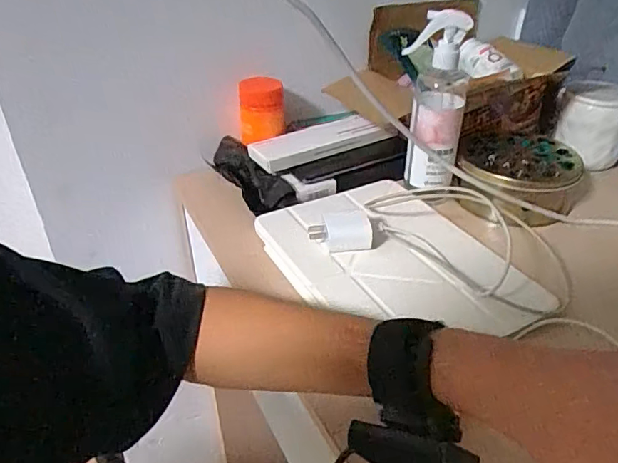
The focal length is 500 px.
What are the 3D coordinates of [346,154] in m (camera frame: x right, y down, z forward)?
(0.045, -0.092, 0.592)

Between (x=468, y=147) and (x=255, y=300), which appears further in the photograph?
(x=468, y=147)

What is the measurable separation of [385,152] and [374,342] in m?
0.37

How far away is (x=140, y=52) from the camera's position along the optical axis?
2.053ft

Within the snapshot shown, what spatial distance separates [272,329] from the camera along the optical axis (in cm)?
30.6

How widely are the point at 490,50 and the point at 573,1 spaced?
0.14 m

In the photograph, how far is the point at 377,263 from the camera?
46.6 cm

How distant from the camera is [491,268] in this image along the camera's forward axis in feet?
1.51

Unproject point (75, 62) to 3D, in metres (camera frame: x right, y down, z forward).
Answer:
(-0.305, -0.223, 0.682)

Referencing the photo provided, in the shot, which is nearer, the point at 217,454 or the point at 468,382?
the point at 468,382

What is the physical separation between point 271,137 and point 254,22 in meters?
0.14

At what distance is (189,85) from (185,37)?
0.07 metres

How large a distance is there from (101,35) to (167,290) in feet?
1.47

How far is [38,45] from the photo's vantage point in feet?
2.23

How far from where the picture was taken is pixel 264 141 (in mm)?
592

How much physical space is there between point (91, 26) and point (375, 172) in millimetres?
398

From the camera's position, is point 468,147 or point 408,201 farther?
point 468,147

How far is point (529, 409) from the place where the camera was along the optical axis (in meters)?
0.23

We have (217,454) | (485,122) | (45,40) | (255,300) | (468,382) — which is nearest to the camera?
(468,382)

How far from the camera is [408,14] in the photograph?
0.68 meters

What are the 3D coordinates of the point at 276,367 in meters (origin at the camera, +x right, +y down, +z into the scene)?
(-0.020, 0.083, 0.307)

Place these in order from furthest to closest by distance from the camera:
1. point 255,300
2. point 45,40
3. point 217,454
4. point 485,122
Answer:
point 217,454, point 45,40, point 485,122, point 255,300

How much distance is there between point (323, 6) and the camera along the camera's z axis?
2.163ft
